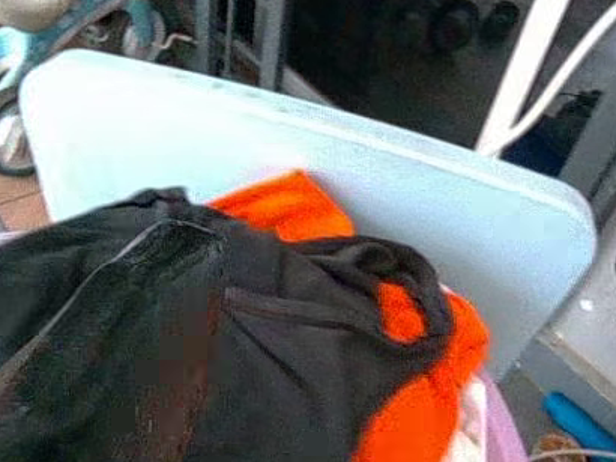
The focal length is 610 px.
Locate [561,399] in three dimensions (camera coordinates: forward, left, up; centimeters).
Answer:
(90.3, -38.8, -25.9)

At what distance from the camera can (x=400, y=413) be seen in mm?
248

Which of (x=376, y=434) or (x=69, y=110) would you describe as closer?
(x=376, y=434)

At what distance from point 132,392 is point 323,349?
0.553 ft

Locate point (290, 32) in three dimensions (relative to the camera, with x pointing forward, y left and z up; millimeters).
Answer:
(1226, 34, 402)

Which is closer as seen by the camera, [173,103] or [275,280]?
[275,280]

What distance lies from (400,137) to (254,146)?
0.259ft

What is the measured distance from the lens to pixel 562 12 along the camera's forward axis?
81.2 cm

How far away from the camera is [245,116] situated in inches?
12.77

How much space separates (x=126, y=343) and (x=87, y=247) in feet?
0.628

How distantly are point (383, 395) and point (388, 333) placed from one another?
0.029 metres

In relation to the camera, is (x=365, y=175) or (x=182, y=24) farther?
(x=182, y=24)

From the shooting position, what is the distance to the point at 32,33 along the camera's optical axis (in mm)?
1136

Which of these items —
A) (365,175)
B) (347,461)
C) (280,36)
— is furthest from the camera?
(280,36)

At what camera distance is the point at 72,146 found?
36.2cm

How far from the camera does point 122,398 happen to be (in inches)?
2.73

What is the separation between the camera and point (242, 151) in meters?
0.336

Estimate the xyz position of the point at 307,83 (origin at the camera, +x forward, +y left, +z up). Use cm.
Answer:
(126.6, 0.1, 30.8)

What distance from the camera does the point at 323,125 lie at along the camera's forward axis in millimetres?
319

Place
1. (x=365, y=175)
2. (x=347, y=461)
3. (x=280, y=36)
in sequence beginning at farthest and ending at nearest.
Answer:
1. (x=280, y=36)
2. (x=365, y=175)
3. (x=347, y=461)

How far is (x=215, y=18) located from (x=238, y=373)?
3.700 ft

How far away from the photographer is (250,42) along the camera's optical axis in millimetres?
1227

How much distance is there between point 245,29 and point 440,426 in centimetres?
111.6
